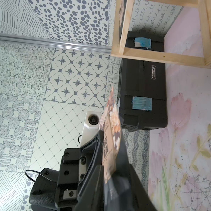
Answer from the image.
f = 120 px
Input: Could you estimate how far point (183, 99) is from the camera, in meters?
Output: 0.343 m
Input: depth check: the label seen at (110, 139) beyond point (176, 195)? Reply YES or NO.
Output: NO
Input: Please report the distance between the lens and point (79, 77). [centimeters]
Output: 69.9 cm
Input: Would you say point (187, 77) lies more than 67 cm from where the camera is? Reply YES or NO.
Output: NO
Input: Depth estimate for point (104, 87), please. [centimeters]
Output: 68.9 cm
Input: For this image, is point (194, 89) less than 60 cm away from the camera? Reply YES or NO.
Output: YES
